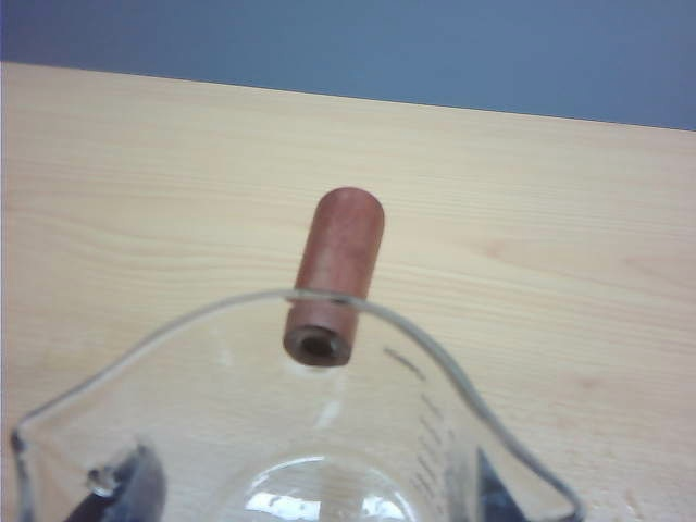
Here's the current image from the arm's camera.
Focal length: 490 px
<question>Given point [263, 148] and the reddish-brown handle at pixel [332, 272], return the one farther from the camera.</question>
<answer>point [263, 148]</answer>
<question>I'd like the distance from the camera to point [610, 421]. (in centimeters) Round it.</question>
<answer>17</answer>
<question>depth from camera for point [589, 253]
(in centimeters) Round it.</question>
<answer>25</answer>
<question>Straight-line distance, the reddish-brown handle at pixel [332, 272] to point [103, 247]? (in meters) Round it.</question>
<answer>0.17</answer>
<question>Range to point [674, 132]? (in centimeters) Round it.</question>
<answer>39</answer>
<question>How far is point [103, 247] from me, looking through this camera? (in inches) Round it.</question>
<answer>9</answer>
